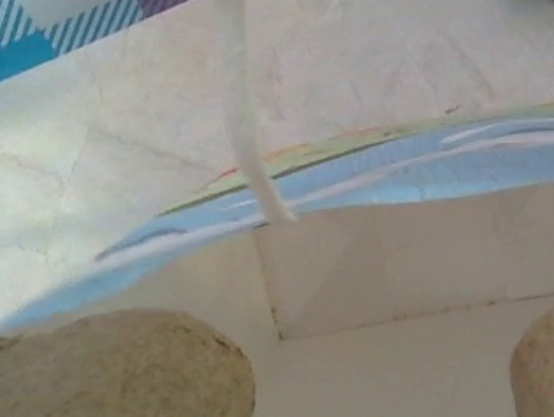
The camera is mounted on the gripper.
Question: Tell me how far it is between the point at (48, 226) and the point at (76, 213). [m] No need to be exact.
Answer: about 0.02 m

Question: depth from camera for the point at (310, 46)
[m] No need to be exact.
Answer: about 0.54 m

Question: i need the depth for the point at (445, 30)
[m] No need to be exact.
Answer: about 0.51 m

Question: How far back from the lens is the point at (101, 43)? [m] No need to be exact.
Answer: about 0.60 m

